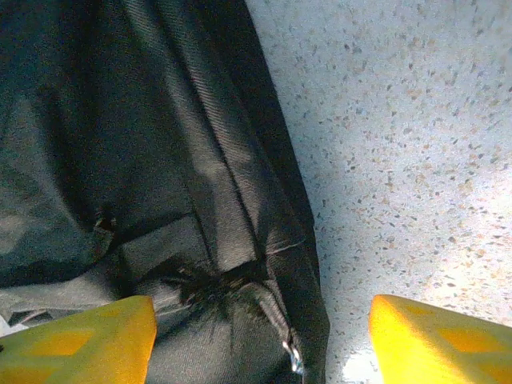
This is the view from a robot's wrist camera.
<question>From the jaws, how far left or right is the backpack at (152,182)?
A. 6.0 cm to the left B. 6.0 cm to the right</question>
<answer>A. 6.0 cm to the left</answer>
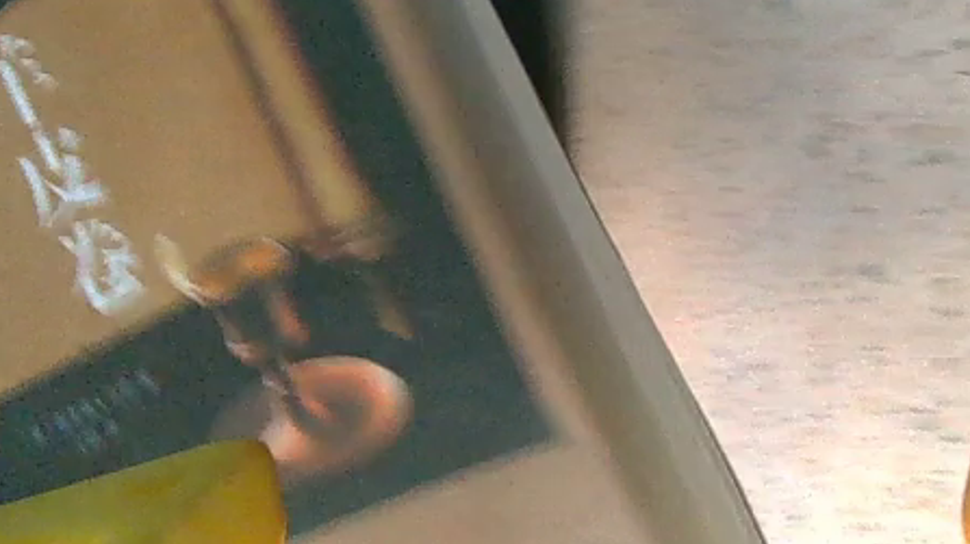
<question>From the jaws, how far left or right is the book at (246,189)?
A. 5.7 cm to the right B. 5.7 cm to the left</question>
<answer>B. 5.7 cm to the left</answer>
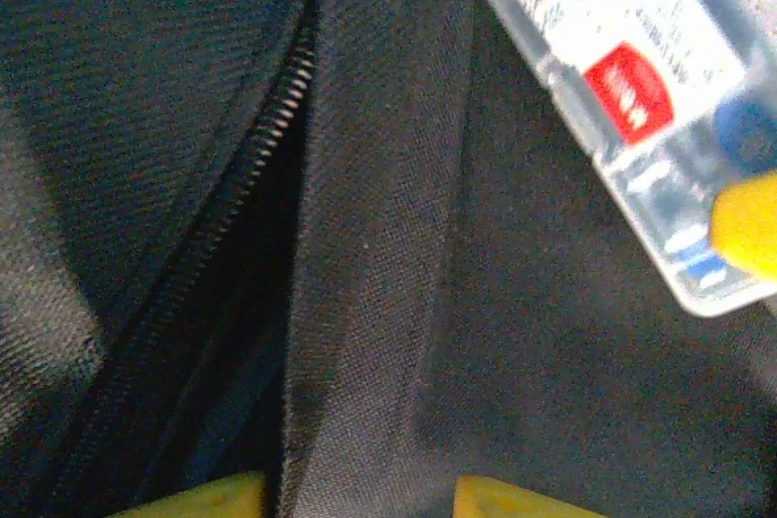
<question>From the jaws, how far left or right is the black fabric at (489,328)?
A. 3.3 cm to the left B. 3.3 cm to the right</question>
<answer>B. 3.3 cm to the right</answer>
